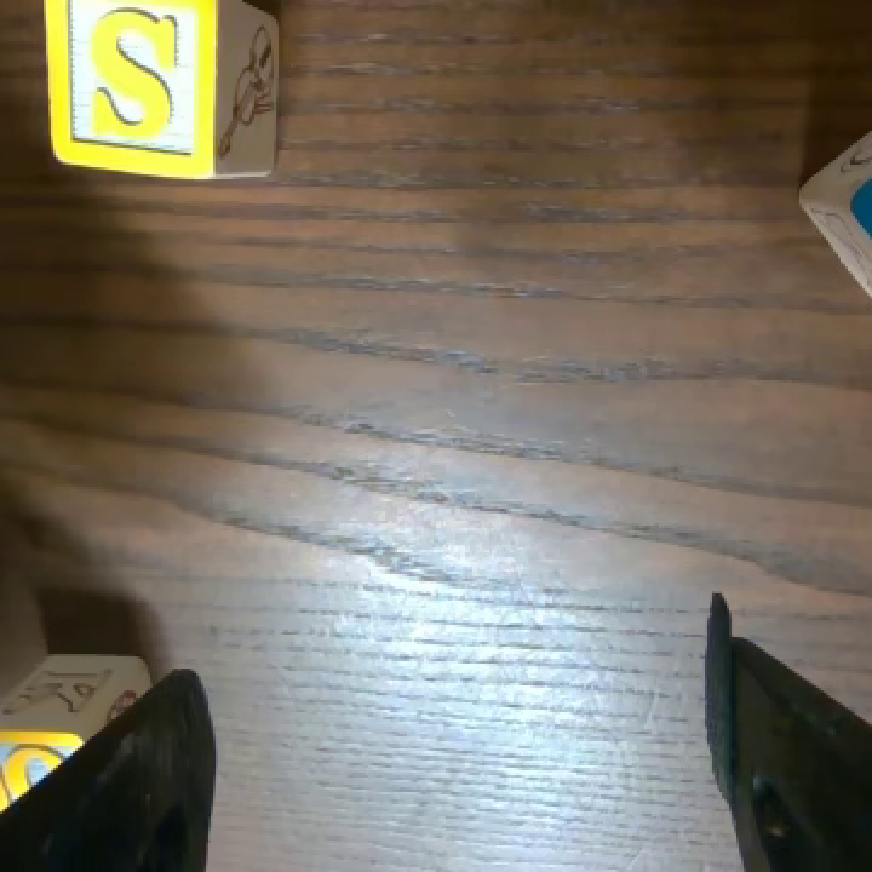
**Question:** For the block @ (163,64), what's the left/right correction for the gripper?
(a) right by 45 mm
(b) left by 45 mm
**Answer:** (b) left by 45 mm

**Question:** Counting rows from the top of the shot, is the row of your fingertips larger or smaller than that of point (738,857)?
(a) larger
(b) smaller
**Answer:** (b) smaller

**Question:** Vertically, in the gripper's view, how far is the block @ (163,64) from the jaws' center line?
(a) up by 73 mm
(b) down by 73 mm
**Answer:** (a) up by 73 mm

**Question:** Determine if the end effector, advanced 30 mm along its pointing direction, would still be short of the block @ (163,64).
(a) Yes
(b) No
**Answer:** (a) Yes

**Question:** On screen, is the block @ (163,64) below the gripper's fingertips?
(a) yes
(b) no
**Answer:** (b) no

